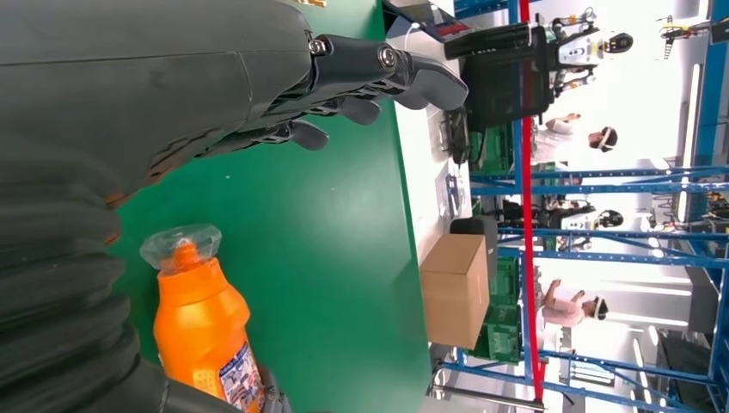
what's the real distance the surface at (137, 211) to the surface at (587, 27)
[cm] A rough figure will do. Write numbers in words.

Four hundred forty-three centimetres.

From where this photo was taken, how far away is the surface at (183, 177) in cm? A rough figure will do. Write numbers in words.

Thirty-four centimetres.

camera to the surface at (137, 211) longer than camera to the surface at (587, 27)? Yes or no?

No.

